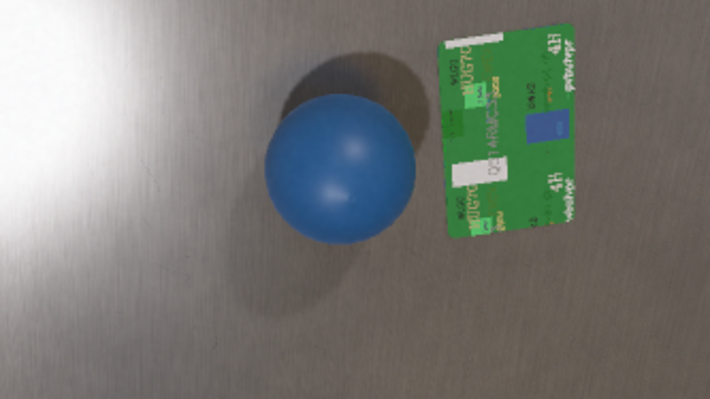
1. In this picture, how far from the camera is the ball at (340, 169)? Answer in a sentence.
That's 0.323m.
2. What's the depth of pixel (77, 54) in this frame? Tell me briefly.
Roughly 0.345m from the viewpoint.
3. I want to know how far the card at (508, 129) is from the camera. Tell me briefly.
Depth: 0.387m.
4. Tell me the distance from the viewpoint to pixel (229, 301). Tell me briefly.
0.398m.
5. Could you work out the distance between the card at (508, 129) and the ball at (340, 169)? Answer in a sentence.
My estimate is 0.094m.
